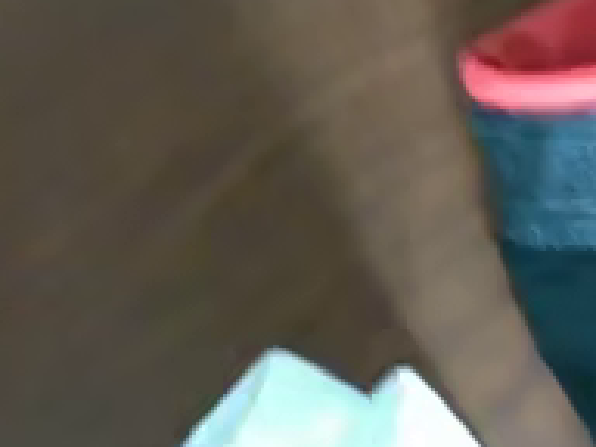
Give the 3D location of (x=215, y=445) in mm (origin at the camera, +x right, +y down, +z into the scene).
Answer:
(-23, 61, 280)

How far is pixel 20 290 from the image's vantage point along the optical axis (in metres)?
0.279

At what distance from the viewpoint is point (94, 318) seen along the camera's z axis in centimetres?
28.0

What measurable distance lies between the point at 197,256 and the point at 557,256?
8.8 cm

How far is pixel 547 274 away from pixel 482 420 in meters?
0.043

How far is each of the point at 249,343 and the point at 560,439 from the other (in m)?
0.080

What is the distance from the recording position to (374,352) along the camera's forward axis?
283 millimetres

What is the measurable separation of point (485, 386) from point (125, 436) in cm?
9.5

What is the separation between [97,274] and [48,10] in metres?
0.077

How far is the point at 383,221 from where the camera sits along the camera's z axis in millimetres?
283

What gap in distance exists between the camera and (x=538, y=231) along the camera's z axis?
261mm

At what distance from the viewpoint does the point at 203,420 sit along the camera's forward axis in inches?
11.04

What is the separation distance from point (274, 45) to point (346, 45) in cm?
1.9

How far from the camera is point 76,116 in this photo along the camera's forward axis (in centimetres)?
28.1

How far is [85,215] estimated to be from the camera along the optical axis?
0.280 m

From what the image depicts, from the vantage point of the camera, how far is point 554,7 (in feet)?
0.912

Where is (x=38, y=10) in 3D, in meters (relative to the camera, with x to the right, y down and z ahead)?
(-0.073, -0.061, 0.281)

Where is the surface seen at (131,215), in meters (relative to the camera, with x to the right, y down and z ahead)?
(-0.046, -0.002, 0.281)
